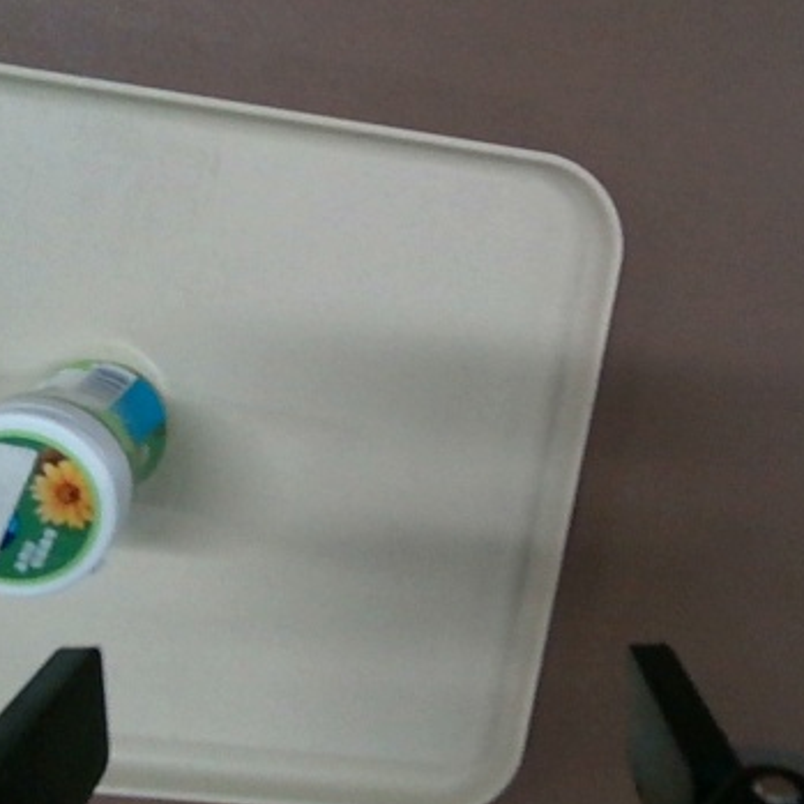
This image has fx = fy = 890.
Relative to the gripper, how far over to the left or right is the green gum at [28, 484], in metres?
It comes to 0.100 metres left.
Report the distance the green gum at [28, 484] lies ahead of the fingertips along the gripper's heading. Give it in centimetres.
The green gum at [28, 484]: 8.9 centimetres.
